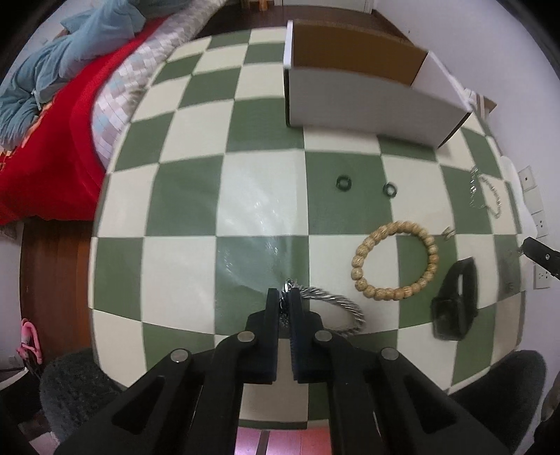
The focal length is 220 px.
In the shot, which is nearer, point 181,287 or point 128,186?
point 181,287

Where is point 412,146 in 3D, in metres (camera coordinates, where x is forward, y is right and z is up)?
(0.185, 0.140, 0.098)

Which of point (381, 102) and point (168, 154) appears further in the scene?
point (168, 154)

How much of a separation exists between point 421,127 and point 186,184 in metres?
0.24

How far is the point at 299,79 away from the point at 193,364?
0.623 ft

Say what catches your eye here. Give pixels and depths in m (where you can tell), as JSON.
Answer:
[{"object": "open box", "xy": [368, 102], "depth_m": 0.148}, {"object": "twisted silver bangle", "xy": [337, 301]}]

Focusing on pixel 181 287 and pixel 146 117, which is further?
pixel 146 117

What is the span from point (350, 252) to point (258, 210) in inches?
3.24

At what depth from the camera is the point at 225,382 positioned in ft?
0.18

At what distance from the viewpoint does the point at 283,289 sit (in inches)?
6.24

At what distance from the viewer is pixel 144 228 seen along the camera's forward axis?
17.5 cm

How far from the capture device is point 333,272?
162 millimetres

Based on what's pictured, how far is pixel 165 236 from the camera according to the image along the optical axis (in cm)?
17.2

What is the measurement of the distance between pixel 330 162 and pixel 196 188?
123 millimetres

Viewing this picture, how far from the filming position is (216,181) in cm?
18.2

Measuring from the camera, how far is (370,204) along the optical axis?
172 millimetres

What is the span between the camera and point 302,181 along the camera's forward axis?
17.9cm

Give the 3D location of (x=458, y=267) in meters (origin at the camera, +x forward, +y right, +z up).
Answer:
(0.144, 0.160, -0.027)
